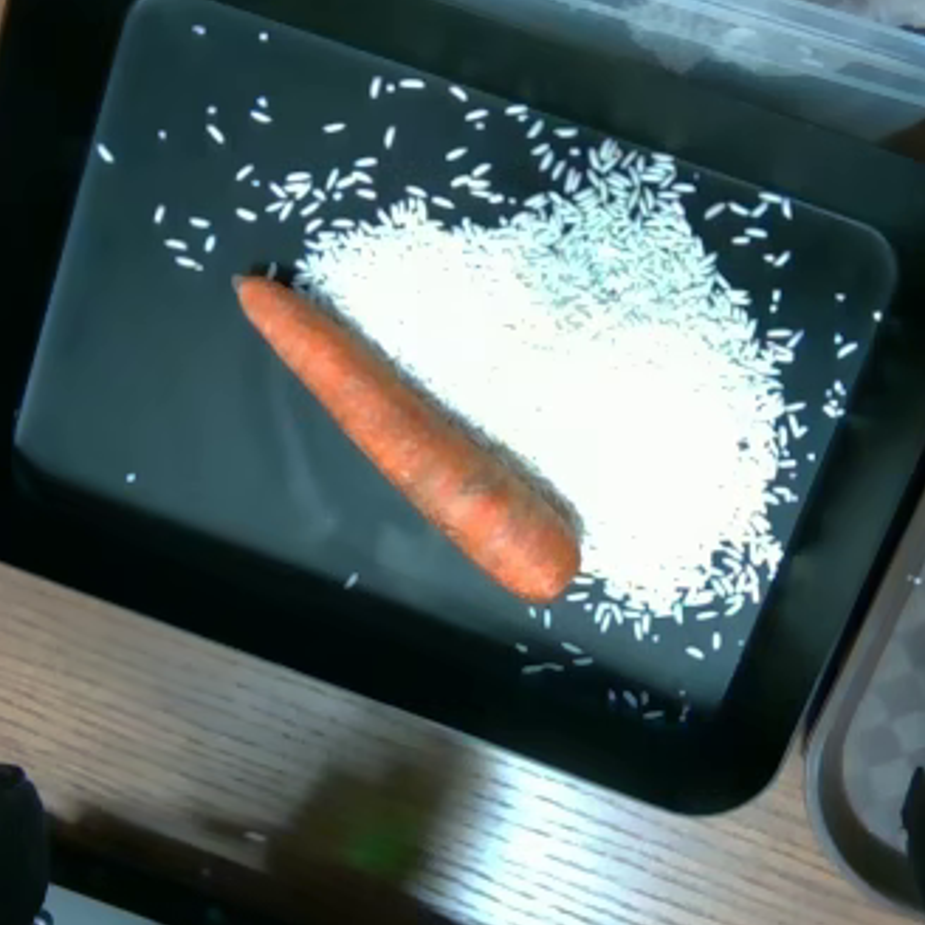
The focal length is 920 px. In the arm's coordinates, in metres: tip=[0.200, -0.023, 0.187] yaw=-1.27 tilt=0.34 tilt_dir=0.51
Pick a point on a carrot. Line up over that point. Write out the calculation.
Carrot: pixel (492, 511)
Where the gripper would land: (509, 529)
Gap right in the picture ≈ -0.006 m
Gap up in the picture ≈ 0.006 m
Picture right, in the arm's axes = (cos(yaw), sin(yaw)) = (cos(-1.27), sin(-1.27)) = (0.296, -0.955)
Picture up, in the arm's axes = (-sin(yaw), cos(yaw)) = (0.955, 0.296)
Move = gap right × picture right + gap up × picture up = -0.006 × (0.296, -0.955) + 0.006 × (0.955, 0.296) = (0.004, 0.008) m
Goal = tip + move = (0.200, -0.023) + (0.004, 0.008) = (0.204, -0.015) m
Length of the move = √(0.004² + 0.008²) = 0.009 m
Lined up to begin with (within 0.02 m)? 0.009 < 0.02, so yes
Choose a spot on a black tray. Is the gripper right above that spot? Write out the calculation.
Black tray: pixel (40, 483)
Where the gripper would land: (509, 529)
Gap right in the picture ≈ -0.158 m
Gap up in the picture ≈ 0.008 m
Picture right, in the arm's axes = (cos(yaw), sin(yaw)) = (cos(-1.27), sin(-1.27)) = (0.296, -0.955)
Picture up, in the arm's axes = (-sin(yaw), cos(yaw)) = (0.955, 0.296)
Move = gap right × picture right + gap up × picture up = -0.158 × (0.296, -0.955) + 0.008 × (0.955, 0.296) = (-0.039, 0.153) m
Goal = tip + move = (0.200, -0.023) + (-0.039, 0.153) = (0.161, 0.130) m
Length of the move = √((-0.039)² + 0.153²) = 0.158 m
Lined up (within 0.02 m)? 0.158 ≥ 0.02, so no
